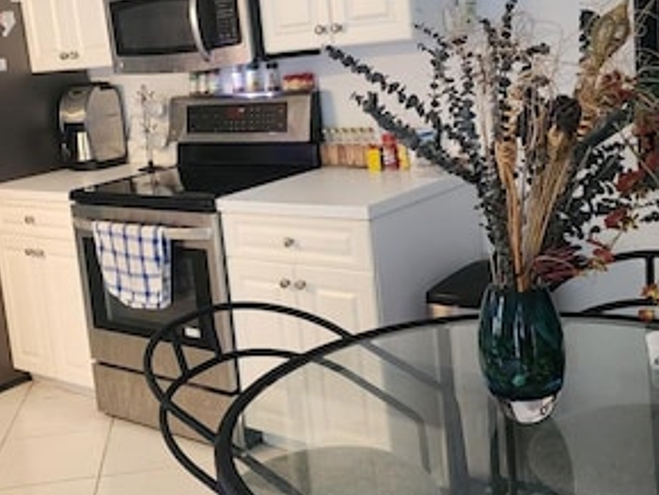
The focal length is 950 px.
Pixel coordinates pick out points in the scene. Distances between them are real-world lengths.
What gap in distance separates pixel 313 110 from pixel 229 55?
1.31 feet

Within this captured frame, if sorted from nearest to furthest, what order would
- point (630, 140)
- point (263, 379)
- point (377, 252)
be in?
point (630, 140) → point (263, 379) → point (377, 252)

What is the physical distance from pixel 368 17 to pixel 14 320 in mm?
2189

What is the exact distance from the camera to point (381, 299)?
304cm

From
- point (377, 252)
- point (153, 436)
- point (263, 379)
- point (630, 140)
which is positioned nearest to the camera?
point (630, 140)

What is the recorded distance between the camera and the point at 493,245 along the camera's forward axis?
162cm

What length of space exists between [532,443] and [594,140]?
535 millimetres

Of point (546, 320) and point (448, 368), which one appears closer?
point (546, 320)

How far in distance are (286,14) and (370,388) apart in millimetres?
1783

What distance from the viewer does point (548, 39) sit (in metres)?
3.16

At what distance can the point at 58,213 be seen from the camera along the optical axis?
12.6 ft

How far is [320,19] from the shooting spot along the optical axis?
10.7 ft

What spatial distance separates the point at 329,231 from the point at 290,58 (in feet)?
3.40

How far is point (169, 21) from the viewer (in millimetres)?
3631

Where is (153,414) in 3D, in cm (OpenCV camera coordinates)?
(-68, 64, 367)

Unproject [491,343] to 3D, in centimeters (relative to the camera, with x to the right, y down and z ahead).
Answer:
(27, 16, 167)

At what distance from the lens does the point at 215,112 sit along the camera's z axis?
390 centimetres

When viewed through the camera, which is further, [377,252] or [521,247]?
[377,252]

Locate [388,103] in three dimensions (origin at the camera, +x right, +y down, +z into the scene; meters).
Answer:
(0.22, -0.55, 3.60)

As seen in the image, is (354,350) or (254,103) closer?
(354,350)

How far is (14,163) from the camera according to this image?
13.8 feet

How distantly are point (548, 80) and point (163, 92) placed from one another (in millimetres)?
2932

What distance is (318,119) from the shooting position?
3712 mm
